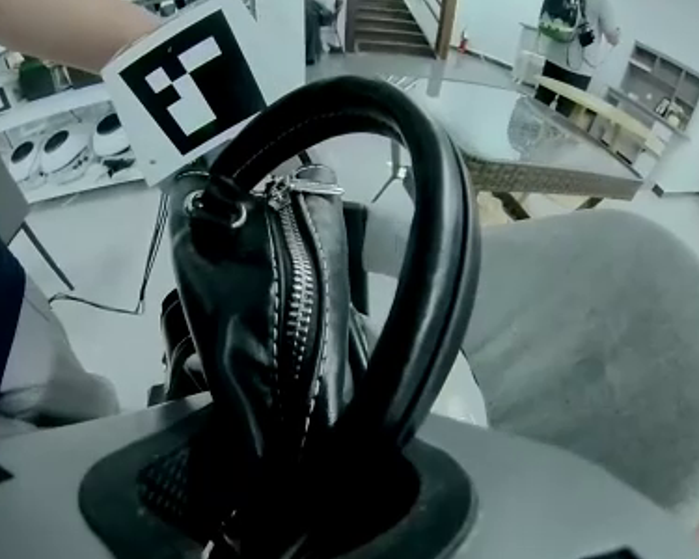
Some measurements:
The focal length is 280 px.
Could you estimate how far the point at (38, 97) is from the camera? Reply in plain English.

It's roughly 74.6 cm from the lens.

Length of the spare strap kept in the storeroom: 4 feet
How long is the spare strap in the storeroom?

4 feet

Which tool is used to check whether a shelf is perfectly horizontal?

A spirit level

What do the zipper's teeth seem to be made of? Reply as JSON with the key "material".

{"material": "metal"}

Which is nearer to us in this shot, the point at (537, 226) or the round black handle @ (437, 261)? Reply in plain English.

the round black handle @ (437, 261)

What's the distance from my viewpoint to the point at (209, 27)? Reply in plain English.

The depth is 7.9 cm.

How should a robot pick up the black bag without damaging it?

Grip it gently by its sturdy curved handle and lift it slowly, keeping clear of the zipper.

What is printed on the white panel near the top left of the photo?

A black and white square marker

